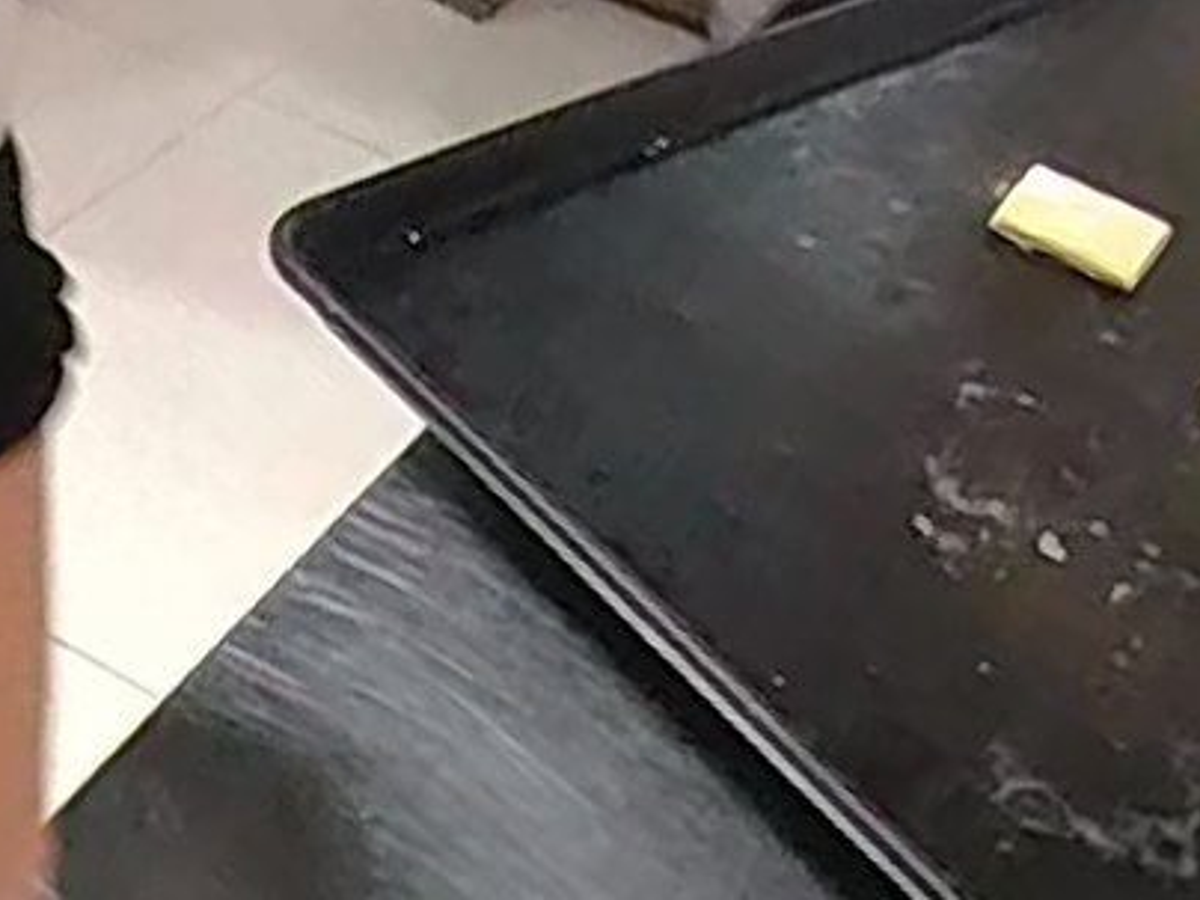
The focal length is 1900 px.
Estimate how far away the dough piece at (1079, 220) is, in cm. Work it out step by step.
Edges: (1004, 193), (1156, 261)
Physical size ~ 6.4 cm
Size in pixels = sqrt((1156 - 1004)**2 + (261 - 193)**2) = 167 px
Depth = focal length * physical size / size in pixels = 1900 * 6.4 / 167 = 72.8 cm
